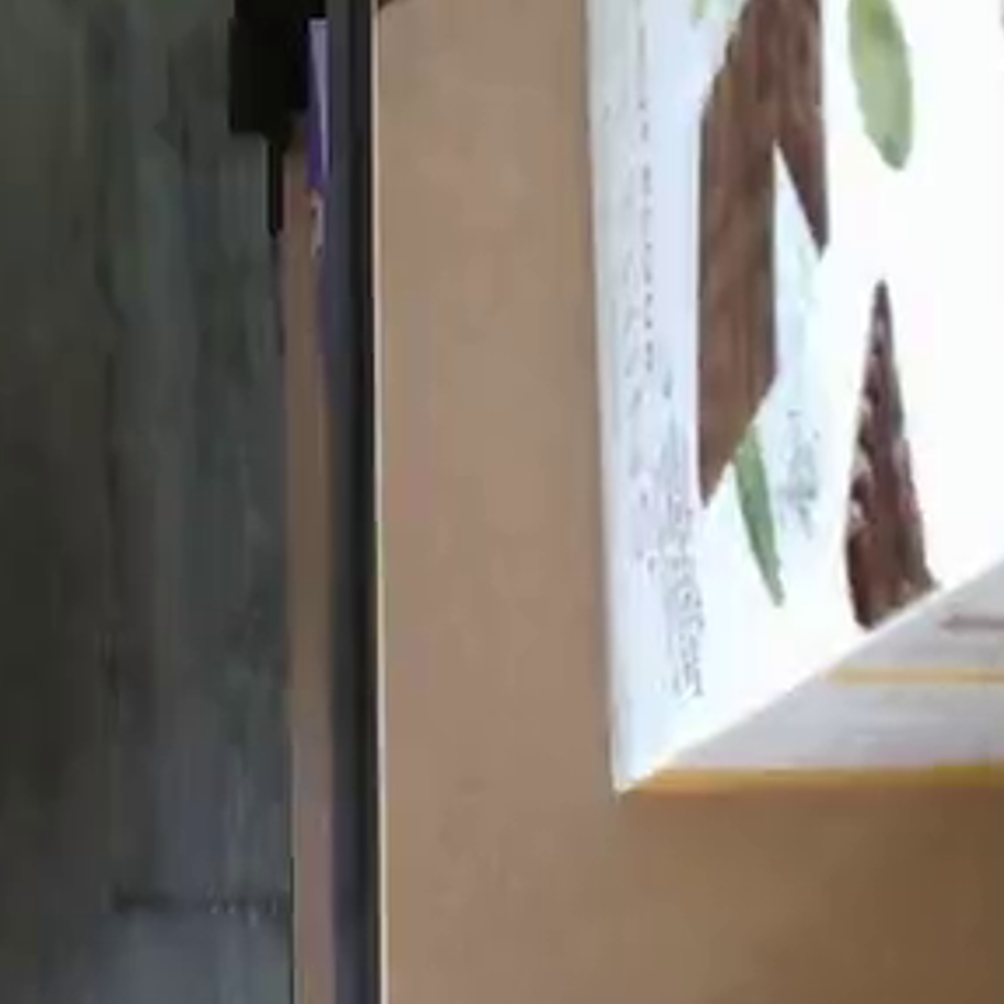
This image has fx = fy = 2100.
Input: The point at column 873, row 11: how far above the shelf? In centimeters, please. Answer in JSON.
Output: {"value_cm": 13.0}
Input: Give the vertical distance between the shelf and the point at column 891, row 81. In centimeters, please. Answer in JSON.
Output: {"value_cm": 13.2}
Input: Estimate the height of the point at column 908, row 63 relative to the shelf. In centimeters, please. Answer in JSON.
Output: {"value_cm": 13.5}
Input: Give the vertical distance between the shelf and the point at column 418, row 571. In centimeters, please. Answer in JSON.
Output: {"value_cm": 0.0}
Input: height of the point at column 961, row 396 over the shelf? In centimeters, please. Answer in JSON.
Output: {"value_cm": 13.9}
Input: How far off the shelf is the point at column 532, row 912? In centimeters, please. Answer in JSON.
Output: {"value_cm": 0.0}
